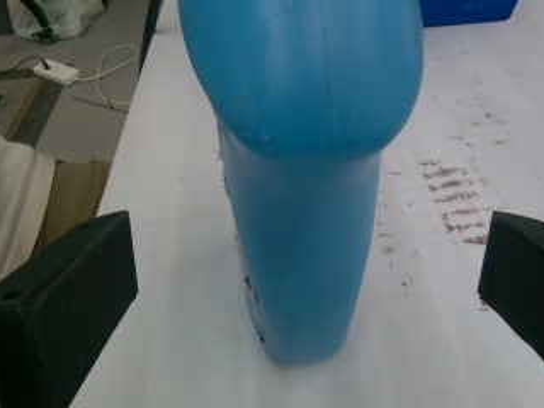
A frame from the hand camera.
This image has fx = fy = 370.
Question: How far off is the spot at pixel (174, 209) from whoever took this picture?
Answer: approximately 24.7 centimetres

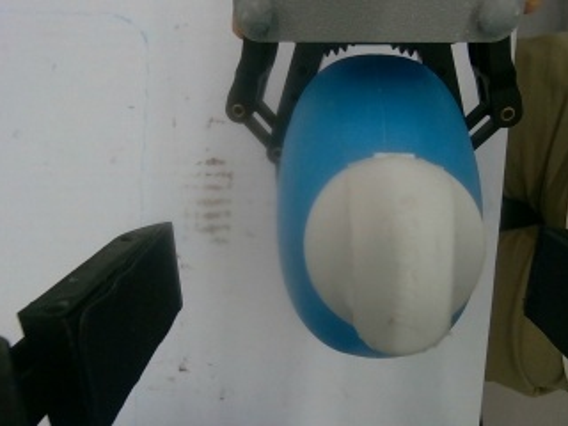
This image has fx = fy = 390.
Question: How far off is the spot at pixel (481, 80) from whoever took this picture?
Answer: approximately 13.3 centimetres

